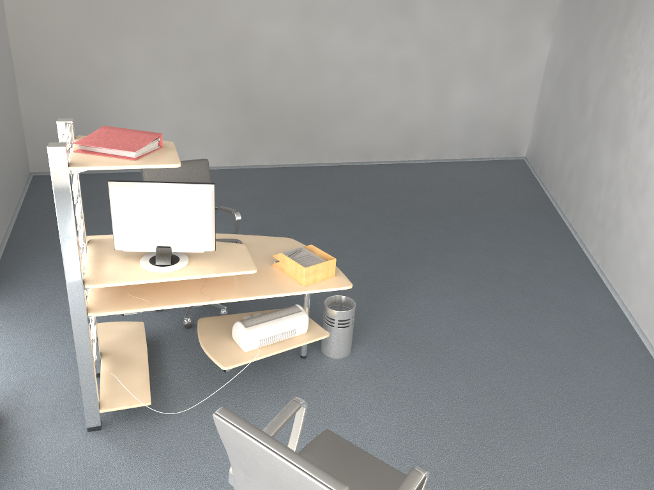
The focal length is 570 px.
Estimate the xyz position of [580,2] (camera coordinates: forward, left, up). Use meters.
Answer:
(6.97, -3.12, 2.99)

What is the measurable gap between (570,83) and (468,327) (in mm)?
4228

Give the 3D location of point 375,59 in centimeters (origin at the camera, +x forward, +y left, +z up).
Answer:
(745, -64, 245)

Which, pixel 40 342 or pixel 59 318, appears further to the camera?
pixel 59 318

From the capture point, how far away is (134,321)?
4.03m

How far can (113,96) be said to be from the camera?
6611 millimetres

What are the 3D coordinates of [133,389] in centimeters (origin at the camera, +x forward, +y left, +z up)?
(317, 108, -81)

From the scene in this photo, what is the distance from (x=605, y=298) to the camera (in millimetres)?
4818

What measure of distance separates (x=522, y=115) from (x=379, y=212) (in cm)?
363

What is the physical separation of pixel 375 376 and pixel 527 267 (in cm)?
236

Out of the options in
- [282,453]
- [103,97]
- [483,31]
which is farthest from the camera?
[483,31]

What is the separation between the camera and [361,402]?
11.2 ft

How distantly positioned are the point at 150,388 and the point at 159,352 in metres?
0.36

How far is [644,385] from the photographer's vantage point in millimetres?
3749

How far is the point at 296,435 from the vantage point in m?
2.27

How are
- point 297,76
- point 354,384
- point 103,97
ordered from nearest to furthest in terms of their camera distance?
point 354,384 < point 103,97 < point 297,76

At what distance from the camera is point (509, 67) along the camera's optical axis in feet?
26.7

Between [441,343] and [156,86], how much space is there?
15.4 feet

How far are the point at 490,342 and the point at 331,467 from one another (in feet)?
7.22

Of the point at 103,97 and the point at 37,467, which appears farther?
the point at 103,97

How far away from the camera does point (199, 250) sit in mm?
2963

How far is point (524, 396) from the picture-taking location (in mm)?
3557

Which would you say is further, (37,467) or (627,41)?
(627,41)
